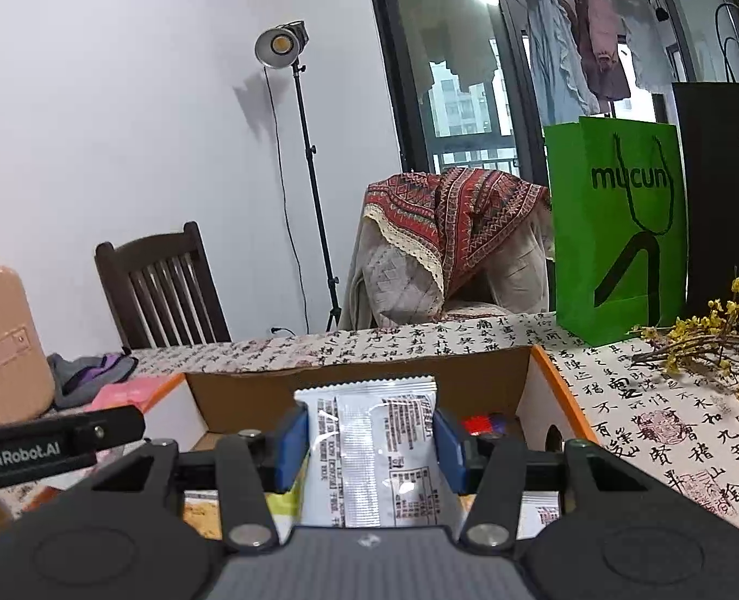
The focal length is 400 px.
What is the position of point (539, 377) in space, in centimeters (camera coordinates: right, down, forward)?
(12.5, 5.6, 27.5)

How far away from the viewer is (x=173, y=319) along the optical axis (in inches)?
38.97

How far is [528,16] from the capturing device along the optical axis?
6.625 feet

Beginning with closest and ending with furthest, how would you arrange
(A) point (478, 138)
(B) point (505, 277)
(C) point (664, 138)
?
(C) point (664, 138) < (B) point (505, 277) < (A) point (478, 138)

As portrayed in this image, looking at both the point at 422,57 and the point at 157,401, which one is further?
the point at 422,57

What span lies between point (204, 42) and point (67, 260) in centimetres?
105.7

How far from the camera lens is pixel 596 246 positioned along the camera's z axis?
40.0cm

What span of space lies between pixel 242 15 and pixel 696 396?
6.872 ft

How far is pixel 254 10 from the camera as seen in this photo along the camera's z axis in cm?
152.2

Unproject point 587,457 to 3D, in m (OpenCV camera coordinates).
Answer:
(0.050, 0.035, 0.077)

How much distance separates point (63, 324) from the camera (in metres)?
0.66

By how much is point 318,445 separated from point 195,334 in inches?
42.00

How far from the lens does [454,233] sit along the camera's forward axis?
3.279 feet

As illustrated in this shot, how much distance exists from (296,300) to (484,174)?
1159mm

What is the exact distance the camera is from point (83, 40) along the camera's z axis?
669mm

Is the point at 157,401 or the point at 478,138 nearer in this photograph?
the point at 157,401

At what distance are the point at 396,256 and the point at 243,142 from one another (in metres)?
0.95

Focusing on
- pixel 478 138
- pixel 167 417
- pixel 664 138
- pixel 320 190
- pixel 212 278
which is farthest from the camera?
pixel 478 138

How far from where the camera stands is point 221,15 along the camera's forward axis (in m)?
1.33

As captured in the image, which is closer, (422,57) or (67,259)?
(67,259)

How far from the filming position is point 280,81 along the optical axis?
1.56m

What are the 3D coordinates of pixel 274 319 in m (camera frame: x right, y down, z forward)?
(-0.403, 0.079, 1.681)

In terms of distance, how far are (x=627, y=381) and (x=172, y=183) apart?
1209 mm
